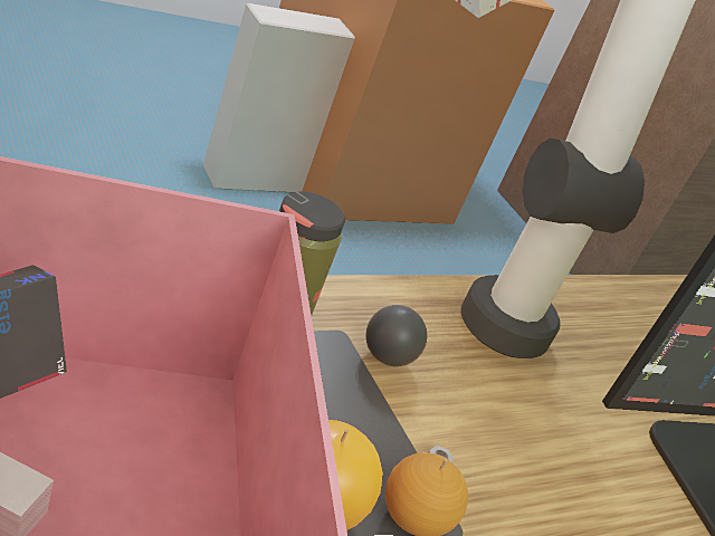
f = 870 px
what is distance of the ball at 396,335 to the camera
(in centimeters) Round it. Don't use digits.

seventy-seven centimetres

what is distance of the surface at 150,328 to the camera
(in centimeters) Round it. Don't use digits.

sixty-seven centimetres

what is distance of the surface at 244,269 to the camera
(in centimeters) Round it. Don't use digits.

sixty-five centimetres

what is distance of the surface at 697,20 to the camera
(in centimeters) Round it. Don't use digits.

two hundred sixteen centimetres

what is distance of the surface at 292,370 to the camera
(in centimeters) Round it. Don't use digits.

fifty-five centimetres

